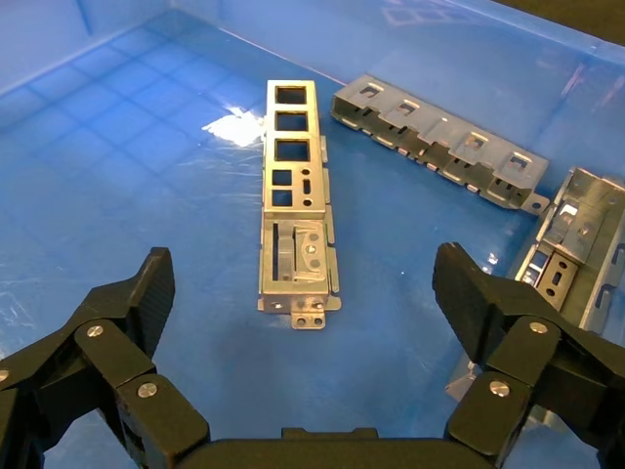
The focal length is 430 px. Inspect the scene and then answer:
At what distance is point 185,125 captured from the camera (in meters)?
0.24

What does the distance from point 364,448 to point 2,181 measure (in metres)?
0.22

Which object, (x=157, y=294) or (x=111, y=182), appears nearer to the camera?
(x=157, y=294)

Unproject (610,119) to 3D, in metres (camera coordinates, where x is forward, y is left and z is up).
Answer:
(0.200, -0.133, 0.051)

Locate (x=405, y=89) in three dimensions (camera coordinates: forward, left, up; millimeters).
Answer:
(250, -53, 84)

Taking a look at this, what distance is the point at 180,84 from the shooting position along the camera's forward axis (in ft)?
0.85

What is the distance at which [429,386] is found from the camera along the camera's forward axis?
16.8 centimetres

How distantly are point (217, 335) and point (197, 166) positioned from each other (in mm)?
95

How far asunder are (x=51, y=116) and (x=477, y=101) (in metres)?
0.24

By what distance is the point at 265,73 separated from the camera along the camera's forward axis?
273mm

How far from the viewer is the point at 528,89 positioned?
0.698ft

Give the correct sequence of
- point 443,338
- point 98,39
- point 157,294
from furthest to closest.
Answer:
point 98,39
point 443,338
point 157,294

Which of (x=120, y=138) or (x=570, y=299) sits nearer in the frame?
(x=570, y=299)

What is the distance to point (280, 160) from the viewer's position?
0.656 ft

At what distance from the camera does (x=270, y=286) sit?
0.16 metres

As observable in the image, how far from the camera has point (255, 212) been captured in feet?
0.69

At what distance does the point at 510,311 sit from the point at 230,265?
0.12 m

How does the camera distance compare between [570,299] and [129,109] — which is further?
[129,109]

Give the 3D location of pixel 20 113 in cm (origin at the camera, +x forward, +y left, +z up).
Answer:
(23.2, 16.9, 7.0)

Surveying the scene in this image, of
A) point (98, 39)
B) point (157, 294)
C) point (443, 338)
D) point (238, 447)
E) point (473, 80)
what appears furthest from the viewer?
point (98, 39)

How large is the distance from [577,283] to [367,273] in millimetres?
89

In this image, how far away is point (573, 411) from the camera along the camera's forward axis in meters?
0.10
